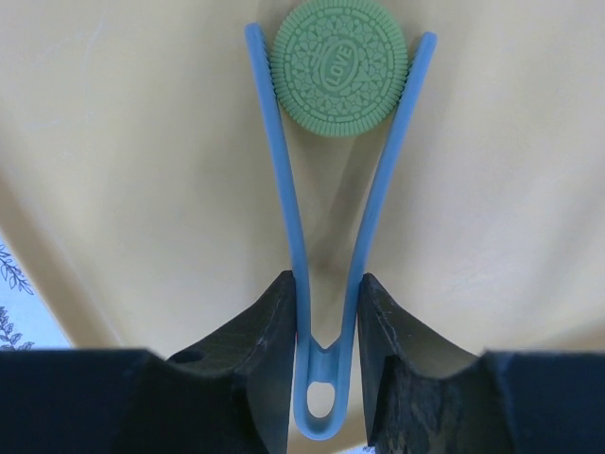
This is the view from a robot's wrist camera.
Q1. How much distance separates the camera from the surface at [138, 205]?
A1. Somewhere near 151 millimeters.

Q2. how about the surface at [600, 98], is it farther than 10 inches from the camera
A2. no

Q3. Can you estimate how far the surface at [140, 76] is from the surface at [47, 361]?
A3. Somewhere around 126 millimeters.

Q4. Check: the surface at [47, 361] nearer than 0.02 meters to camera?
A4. no

